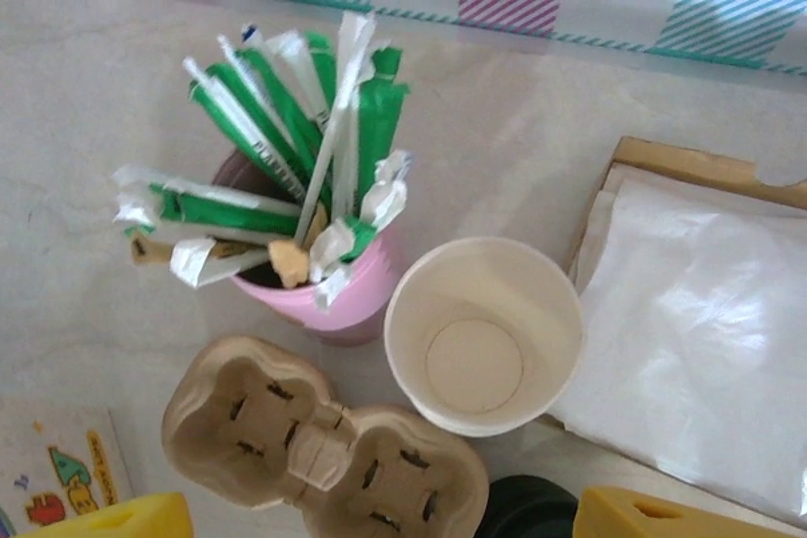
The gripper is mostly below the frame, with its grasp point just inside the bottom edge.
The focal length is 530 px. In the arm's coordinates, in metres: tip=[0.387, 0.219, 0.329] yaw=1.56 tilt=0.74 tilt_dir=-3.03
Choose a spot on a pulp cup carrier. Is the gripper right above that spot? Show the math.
Pulp cup carrier: at (246, 414)
Going straight down, the gripper lands at: (423, 482)
Offset right in the image ≈ -0.131 m
Offset up in the image ≈ 0.049 m
Image right, in the arm's axes = (cos(yaw), sin(yaw)) = (cos(1.56), sin(1.56)) = (0.011, 1.000)
Image up, in the arm's axes = (-sin(yaw), cos(yaw)) = (-1.000, 0.011)
Move = offset right × image right + offset up × image up = -0.131 × (0.011, 1.000) + 0.049 × (-1.000, 0.011) = (-0.050, -0.130) m
New position = tip + move = (0.387, 0.219) + (-0.050, -0.130) = (0.337, 0.089) m
Distance to move = √((-0.050)² + (-0.130)²) = 0.139 m
Lined up (within 0.02 m)? 0.139 ≥ 0.02, so no
